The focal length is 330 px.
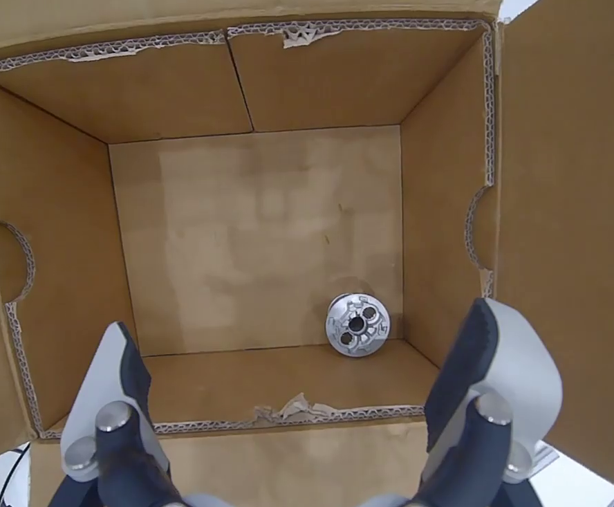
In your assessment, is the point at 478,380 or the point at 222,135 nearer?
the point at 478,380

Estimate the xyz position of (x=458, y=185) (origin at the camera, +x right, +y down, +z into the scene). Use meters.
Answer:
(0.110, -0.048, 0.245)

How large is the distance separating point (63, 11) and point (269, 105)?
139 mm

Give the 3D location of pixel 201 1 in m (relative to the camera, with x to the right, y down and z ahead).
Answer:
(-0.056, -0.132, 0.180)

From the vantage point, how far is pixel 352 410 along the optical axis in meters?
0.22

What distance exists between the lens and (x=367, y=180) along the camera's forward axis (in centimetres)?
34.4

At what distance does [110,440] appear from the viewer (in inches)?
2.90

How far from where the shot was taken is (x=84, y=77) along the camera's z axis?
20.9 centimetres

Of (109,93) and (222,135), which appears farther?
(222,135)

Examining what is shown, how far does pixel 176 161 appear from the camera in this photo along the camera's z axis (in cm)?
33.7

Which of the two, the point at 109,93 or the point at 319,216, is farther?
the point at 319,216

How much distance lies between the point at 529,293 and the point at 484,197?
0.236ft

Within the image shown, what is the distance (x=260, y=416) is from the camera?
0.21 metres

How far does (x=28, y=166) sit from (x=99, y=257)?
0.311ft

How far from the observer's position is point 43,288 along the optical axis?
225 mm

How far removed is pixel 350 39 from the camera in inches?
7.75

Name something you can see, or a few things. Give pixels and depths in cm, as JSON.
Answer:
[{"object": "box floor", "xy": [251, 233], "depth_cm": 34.2}]

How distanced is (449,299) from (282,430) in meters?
0.16
